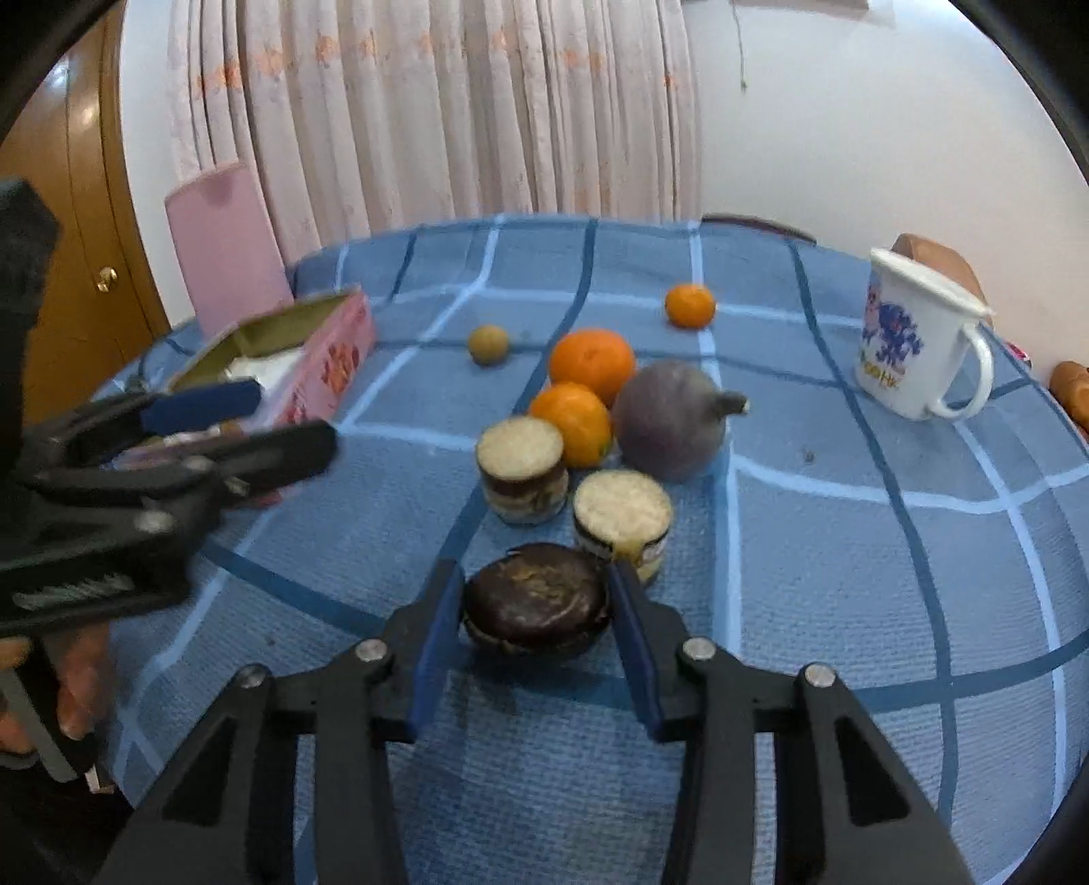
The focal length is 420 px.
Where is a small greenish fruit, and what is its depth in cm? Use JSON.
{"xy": [489, 344], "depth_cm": 26.0}
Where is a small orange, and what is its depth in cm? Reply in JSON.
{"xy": [689, 307], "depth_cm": 28.0}
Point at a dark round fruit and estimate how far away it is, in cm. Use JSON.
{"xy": [536, 603], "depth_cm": 10.6}
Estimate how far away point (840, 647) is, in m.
0.11
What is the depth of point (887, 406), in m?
0.20
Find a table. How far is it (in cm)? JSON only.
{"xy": [851, 613], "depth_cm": 11.5}
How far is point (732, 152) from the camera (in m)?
1.68
